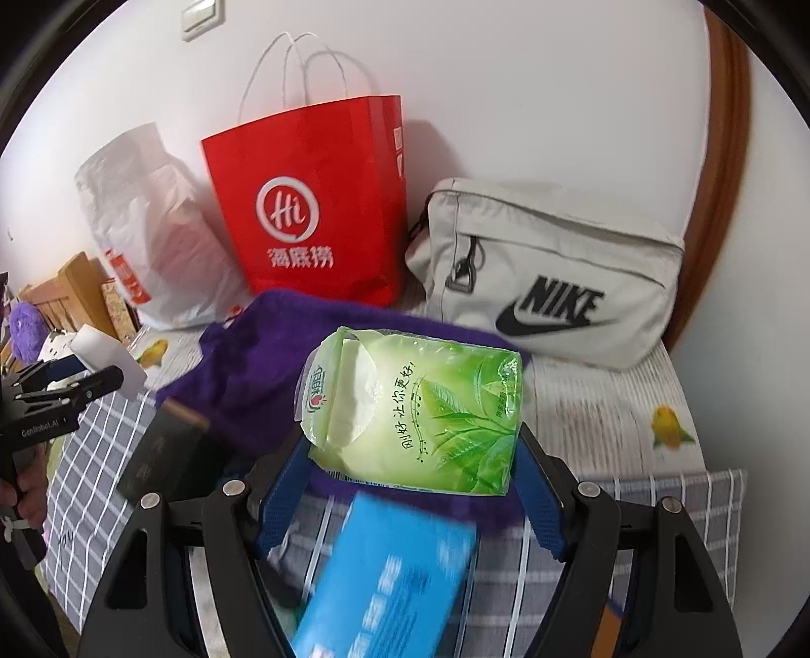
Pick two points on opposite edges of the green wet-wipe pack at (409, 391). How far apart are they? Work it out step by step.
True span: about 5.4 cm
Edge pixels: (396, 486), (418, 336)
Span in pixels = sqrt((418 - 396)^2 + (486 - 336)^2) = 152 px
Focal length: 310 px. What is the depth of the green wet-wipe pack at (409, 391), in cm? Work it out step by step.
Distance = focal length * true span / span in pixels = 310 * 5.4 / 152 = 11.0 cm
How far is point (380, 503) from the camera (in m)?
0.191
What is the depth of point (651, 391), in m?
0.306
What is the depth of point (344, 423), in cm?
10.2
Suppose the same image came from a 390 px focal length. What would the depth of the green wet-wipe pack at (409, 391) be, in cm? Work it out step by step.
Distance = focal length * true span / span in pixels = 390 * 5.4 / 152 = 13.9 cm
